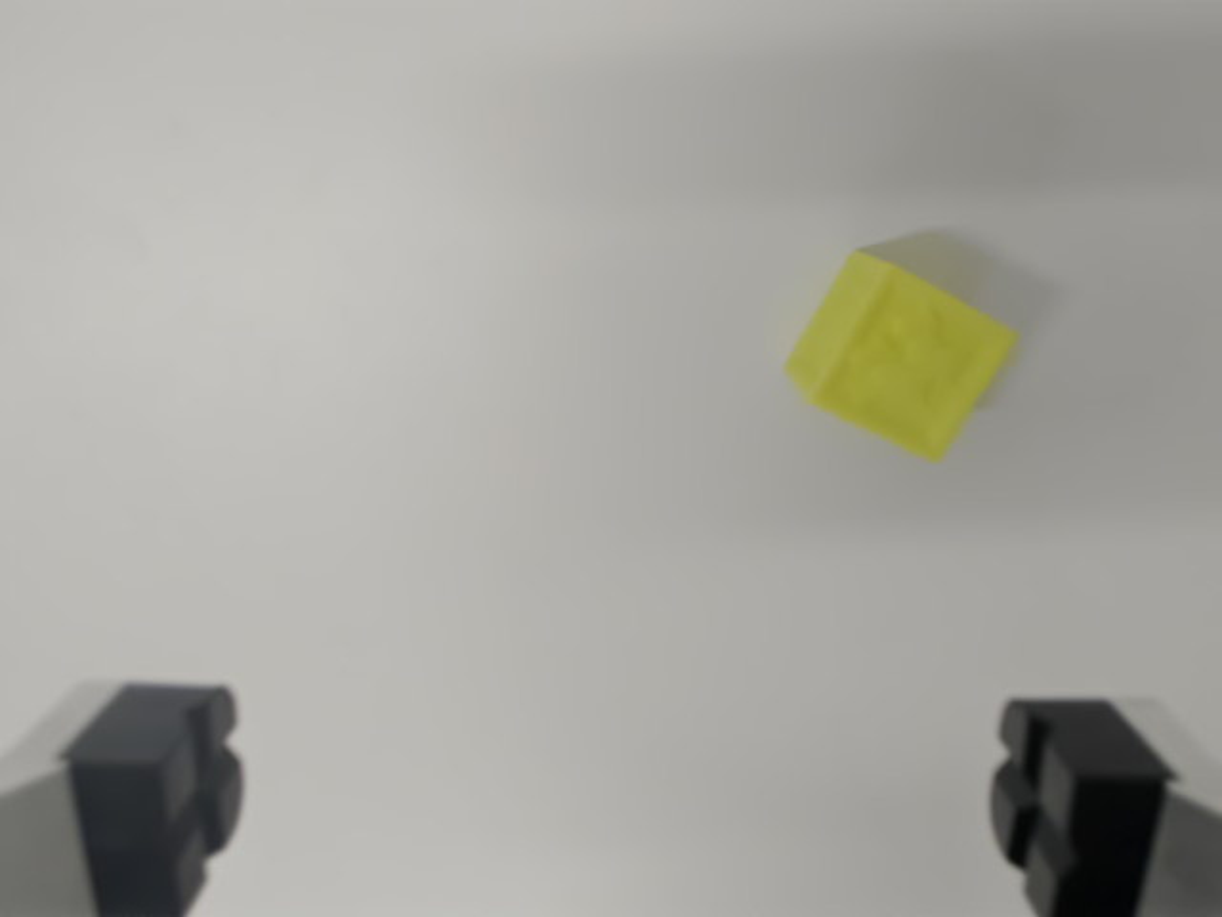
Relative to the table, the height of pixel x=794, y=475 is 0 cm.
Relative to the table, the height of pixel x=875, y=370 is 5 cm.
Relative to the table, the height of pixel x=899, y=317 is 5 cm.
